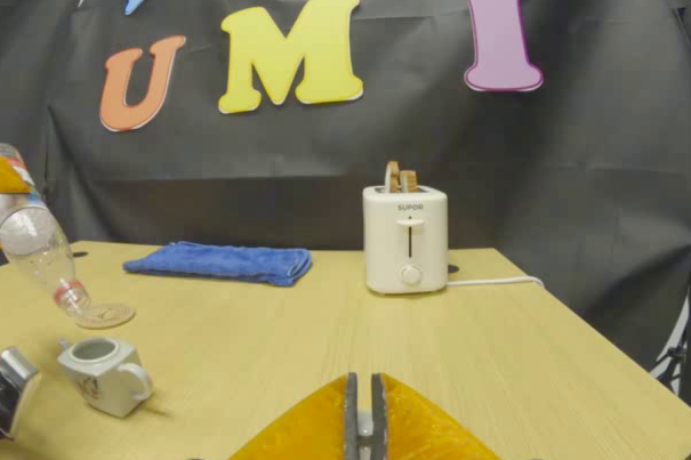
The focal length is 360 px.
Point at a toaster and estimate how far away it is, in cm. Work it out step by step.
Position in the image: (404, 239)
Edge pixels: (363, 228), (448, 228)
Apparent size = 448 - 363 = 85 px
Actual size ~ 11.9 cm
Depth = focal length * actual size / apparent size = 360 * 11.9 / 85 = 50.4 cm
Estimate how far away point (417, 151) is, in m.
0.68
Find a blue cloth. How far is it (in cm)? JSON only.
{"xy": [221, 263], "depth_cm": 60.1}
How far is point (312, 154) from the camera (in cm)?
72.1
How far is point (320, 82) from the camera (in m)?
0.70
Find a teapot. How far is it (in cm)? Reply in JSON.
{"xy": [104, 373], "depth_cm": 18.5}
